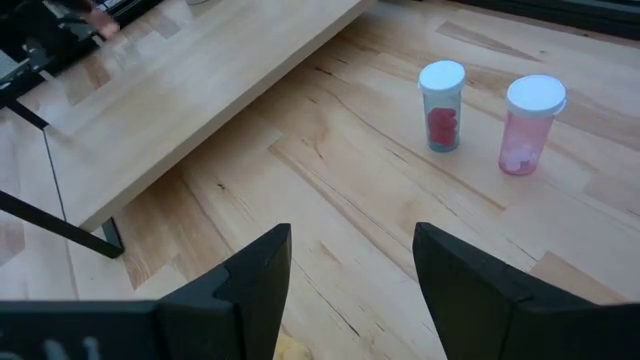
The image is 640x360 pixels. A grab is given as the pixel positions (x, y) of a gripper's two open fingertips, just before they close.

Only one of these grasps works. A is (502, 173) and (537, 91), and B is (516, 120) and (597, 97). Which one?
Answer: A

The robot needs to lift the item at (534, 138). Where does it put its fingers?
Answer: [[481, 125], [575, 139]]

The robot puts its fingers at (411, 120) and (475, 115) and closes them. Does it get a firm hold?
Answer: Yes

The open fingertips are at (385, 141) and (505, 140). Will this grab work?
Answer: No

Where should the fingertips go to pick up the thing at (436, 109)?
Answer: [[406, 113], [480, 107]]

